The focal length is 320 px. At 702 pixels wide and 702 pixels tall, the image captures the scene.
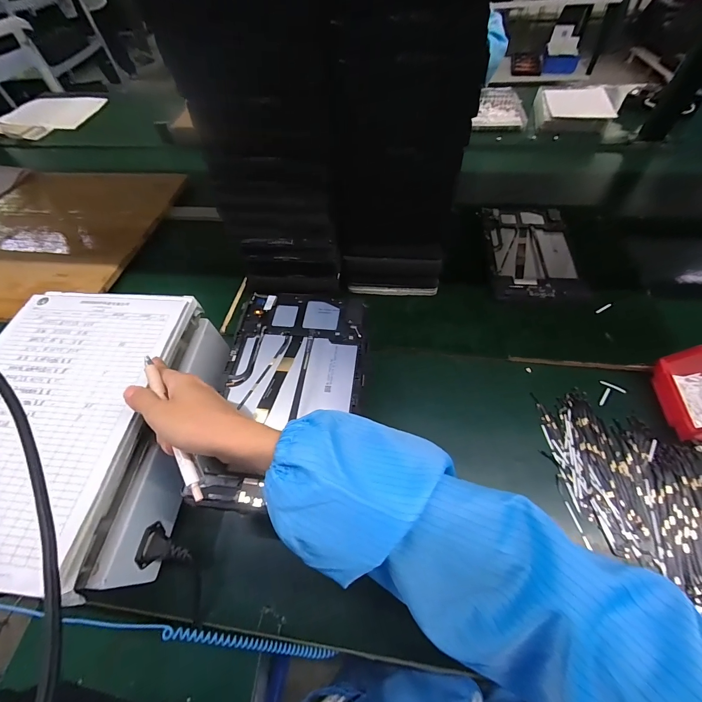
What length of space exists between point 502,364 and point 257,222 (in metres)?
0.407

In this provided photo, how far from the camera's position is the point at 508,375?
0.468 metres

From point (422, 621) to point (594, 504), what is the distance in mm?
274

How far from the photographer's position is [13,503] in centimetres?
27.9

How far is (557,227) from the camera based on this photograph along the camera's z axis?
636 millimetres

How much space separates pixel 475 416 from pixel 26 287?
84.0 centimetres

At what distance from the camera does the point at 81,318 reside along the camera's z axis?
38.8cm

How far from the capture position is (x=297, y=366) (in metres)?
0.360

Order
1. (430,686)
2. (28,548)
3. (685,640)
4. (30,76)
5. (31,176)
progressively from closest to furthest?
(685,640)
(28,548)
(430,686)
(31,176)
(30,76)

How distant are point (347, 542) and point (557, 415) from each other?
36.3cm

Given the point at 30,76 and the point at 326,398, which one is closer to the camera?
the point at 326,398

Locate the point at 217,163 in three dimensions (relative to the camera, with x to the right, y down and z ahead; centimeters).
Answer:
(-15.8, -22.2, 38.2)

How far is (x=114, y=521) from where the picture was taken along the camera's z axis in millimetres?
305

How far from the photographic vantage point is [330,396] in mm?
337

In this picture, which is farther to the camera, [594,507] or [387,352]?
[387,352]

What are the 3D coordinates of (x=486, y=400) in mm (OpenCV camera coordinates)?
(193, 71, 460)

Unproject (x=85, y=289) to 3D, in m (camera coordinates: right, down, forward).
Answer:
(-0.503, -0.116, 0.614)

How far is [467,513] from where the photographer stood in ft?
0.701

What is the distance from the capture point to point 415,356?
506mm

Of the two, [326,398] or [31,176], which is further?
[31,176]

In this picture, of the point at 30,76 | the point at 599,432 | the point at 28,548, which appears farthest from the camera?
the point at 30,76

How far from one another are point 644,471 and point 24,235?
121.3 centimetres

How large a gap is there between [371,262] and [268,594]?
45.9 centimetres
